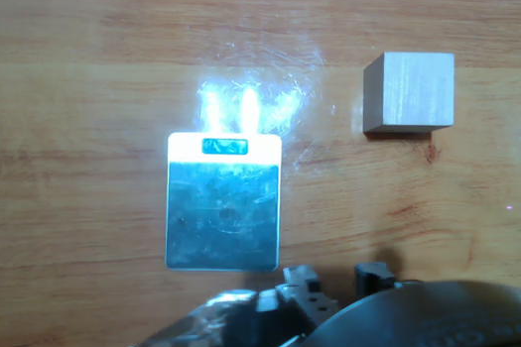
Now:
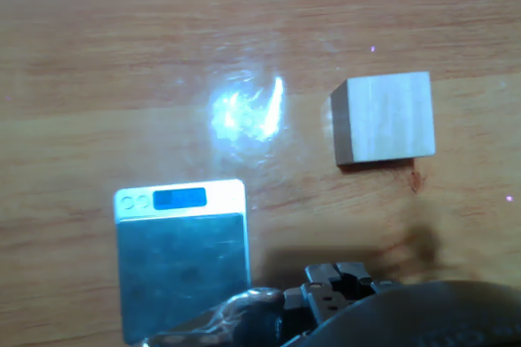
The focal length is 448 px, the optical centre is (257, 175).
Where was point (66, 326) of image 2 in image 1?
[113, 249]
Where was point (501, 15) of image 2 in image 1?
[519, 16]
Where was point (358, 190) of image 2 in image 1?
[380, 156]
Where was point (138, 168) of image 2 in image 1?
[189, 117]
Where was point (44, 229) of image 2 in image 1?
[102, 162]
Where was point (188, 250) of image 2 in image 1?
[227, 192]
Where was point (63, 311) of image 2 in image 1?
[111, 236]
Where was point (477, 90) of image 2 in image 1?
[492, 79]
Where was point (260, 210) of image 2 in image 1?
[293, 165]
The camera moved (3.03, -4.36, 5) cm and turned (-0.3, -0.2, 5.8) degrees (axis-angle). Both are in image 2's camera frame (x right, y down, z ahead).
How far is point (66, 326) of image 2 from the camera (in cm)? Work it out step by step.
Same point in image 1: (113, 249)
Lens distortion: small
Corrected for the turn = (113, 249) rotated by (0.3, 0.2, -5.8) degrees = (123, 261)
Shift in y = 261 − 326 = -65 px
Pixels from centre = 261 − 175 = 86 px
Depth = (focal length × move down − pixels from centre × move ahead) / shift = (448 × (-4.36) − 86 × 5) / (-65) = (-1953.28 − 430) / (-65) = -2383.28 / (-65) = 36.7 cm
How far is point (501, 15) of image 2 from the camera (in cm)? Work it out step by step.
Same point in image 1: (519, 16)
Lens distortion: small
Corrected for the turn = (519, 16) rotated by (0.3, 0.2, -5.8) degrees = (504, -13)
Shift in y = -13 − 15 = -28 px
Pixels from centre = -13 − 175 = -188 px
Depth = (focal length × move down − pixels from centre × move ahead) / shift = (448 × (-4.36) − (-188) × 5) / (-28) = (-1953.28 − (-940)) / (-28) = -1013.28 / (-28) = 36.2 cm
